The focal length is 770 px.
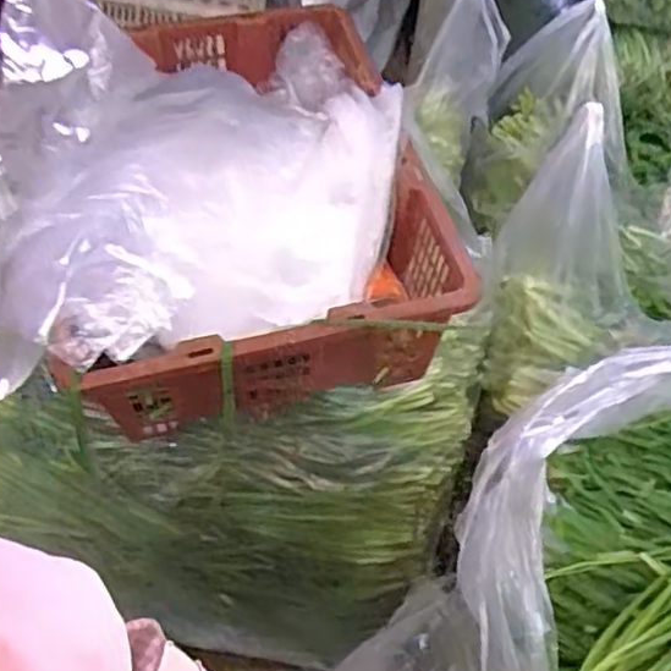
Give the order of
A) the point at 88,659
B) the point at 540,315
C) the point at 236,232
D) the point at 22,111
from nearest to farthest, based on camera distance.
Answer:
the point at 88,659
the point at 22,111
the point at 236,232
the point at 540,315

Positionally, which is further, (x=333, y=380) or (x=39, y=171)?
(x=333, y=380)

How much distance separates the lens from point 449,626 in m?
0.59

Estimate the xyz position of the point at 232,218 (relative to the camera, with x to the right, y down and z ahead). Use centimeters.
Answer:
(-8.8, -10.0, 65.7)

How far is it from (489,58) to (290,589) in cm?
62.1

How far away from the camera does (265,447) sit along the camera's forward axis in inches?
29.64

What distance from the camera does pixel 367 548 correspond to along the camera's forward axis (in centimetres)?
78.5

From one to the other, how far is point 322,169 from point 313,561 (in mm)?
396

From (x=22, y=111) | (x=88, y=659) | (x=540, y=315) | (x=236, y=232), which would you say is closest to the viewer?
(x=88, y=659)

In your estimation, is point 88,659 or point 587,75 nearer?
point 88,659

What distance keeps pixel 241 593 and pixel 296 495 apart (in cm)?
13.4

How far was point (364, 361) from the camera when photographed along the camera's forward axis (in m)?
0.64

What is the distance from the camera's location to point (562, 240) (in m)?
0.75

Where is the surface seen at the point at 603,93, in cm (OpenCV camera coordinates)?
(28.0, -25.3, 83.5)

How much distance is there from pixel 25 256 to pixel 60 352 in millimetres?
92

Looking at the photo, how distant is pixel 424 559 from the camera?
2.660 feet

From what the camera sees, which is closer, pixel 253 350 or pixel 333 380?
pixel 253 350

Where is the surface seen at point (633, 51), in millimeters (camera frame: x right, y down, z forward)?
(407, -387, 1094)

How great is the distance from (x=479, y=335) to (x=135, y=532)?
41.4 cm

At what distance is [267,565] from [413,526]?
158mm

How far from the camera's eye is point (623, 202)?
3.007ft

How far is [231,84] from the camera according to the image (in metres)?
0.76

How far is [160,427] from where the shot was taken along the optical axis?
66.9 centimetres
